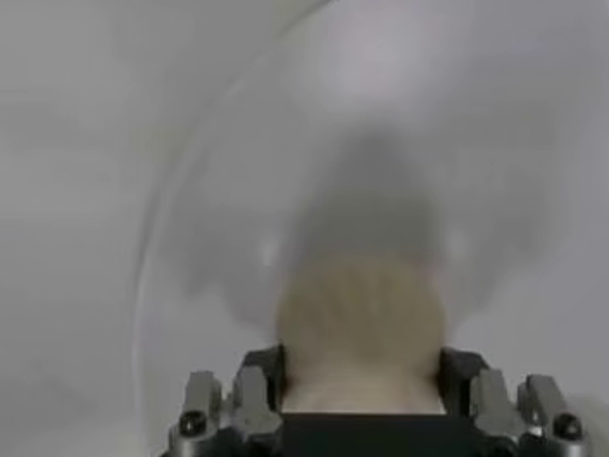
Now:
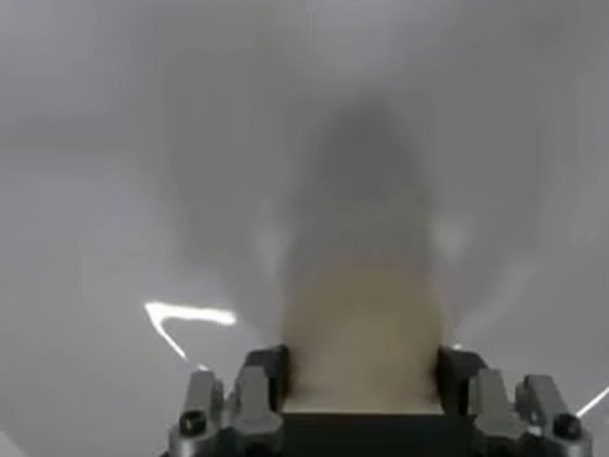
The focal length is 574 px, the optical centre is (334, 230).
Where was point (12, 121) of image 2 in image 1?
[239, 287]
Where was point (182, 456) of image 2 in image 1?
on the gripper
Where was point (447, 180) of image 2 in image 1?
out of view
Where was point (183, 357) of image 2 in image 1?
out of view
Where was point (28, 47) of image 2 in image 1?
[260, 219]
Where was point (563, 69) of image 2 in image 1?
out of view
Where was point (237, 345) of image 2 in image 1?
out of view
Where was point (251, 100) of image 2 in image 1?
[456, 274]
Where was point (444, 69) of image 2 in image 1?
out of view
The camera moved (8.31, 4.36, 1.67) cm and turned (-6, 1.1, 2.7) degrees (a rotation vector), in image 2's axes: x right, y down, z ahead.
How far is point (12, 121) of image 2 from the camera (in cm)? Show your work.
Same point in image 1: (239, 287)
Lens distortion: small
With the camera's turn undone = (239, 287) rotated by (6, -1.1, -2.7) degrees = (230, 231)
Shift in x = 230 - 12 = 218 px
Pixels from centre = 230 - 334 = -104 px
Depth = (focal length * move right - pixels from centre * move ahead) / shift = (574 * 8.31 - (-104) * 1.67) / 218 = (4769.94 - (-173.68)) / 218 = 4943.62 / 218 = 22.7 cm
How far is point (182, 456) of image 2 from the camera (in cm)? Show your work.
Same point in image 1: it moves with the camera, so can't triangulate
Depth: about 14.2 cm
